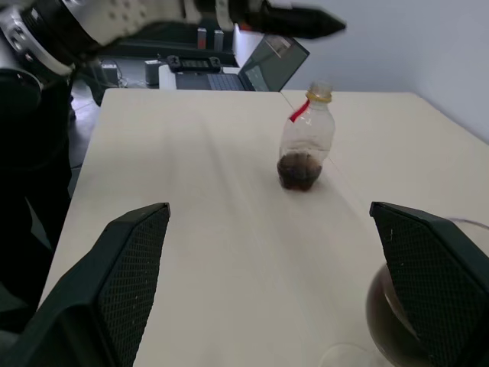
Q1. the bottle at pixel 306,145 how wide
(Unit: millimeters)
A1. Around 66 mm.

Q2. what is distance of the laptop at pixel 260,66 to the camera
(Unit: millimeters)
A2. Around 1011 mm.

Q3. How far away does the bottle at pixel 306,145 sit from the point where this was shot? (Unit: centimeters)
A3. Around 39.4 cm.

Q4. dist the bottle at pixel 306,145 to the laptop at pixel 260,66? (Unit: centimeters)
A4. Around 71.0 cm.

